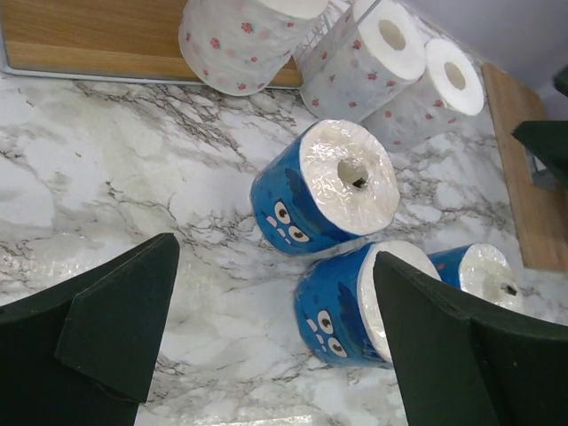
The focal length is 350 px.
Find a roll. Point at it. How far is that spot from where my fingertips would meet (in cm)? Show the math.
Where the fingertips would meet: pixel (271, 261), depth ≈ 14.9 cm
Roll: pixel (326, 194), depth ≈ 28.3 cm
Ahead = object depth − fingertip depth = 28.3 − 14.9 = 13.4 cm
Right of the fingertips ≈ 3.9 cm
Down from the fingertips ≈ -3.7 cm
Straight-line distance = √(ahead² + right² + down²) = √(13.4² + 3.9² + (-3.7)²) = 14.4 cm
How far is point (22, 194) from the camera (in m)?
0.263
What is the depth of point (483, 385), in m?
0.067
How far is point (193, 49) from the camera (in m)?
0.334
